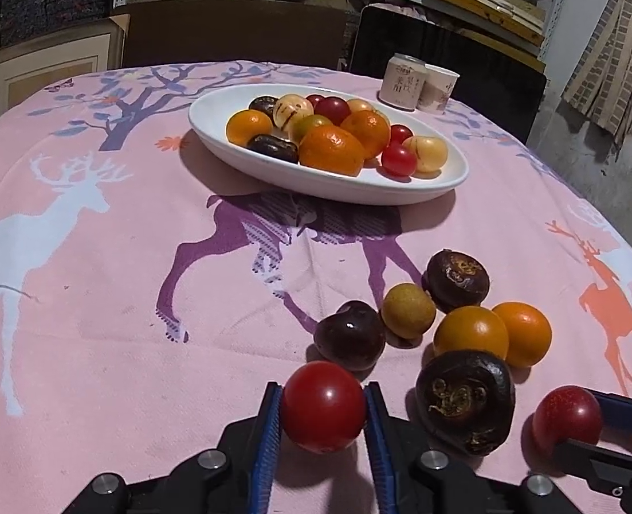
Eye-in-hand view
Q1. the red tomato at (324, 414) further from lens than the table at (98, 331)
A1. Nope.

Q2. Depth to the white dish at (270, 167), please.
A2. I'd estimate 21.4 cm.

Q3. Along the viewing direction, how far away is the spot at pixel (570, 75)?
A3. The spot at pixel (570, 75) sits about 122.0 cm away.

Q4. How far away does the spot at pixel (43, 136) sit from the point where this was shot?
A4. The depth is 28.2 cm.

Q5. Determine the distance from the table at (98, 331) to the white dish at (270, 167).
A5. The distance is about 13.6 cm.

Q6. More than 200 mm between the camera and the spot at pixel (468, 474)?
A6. Nope.

